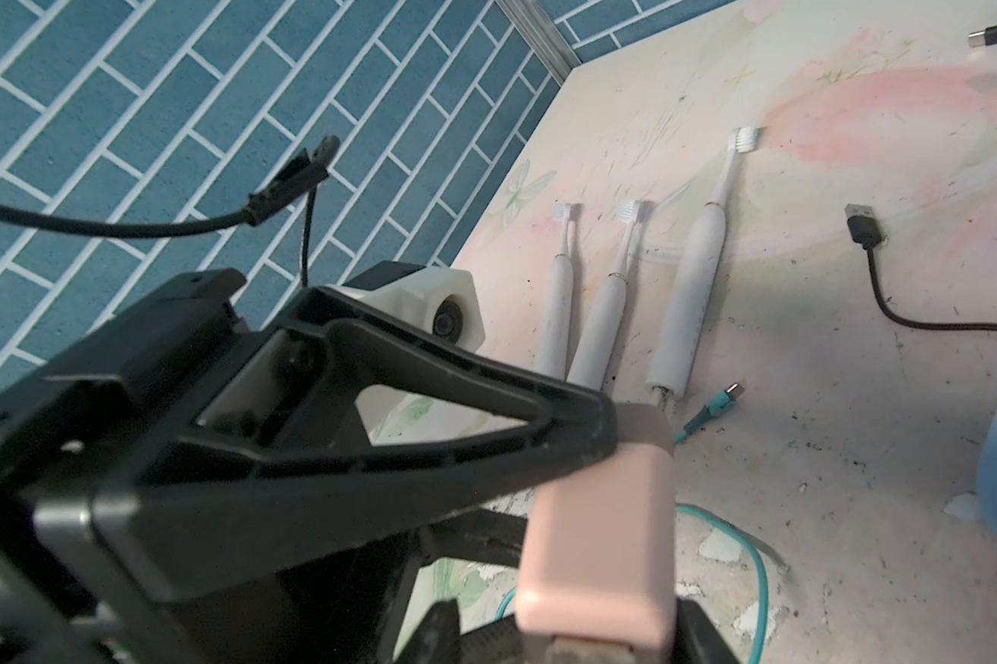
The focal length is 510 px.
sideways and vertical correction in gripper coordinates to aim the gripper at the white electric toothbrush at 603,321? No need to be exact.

4 centimetres right, 8 centimetres down

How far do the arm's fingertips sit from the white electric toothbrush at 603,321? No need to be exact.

30 centimetres

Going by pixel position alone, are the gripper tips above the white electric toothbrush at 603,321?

no

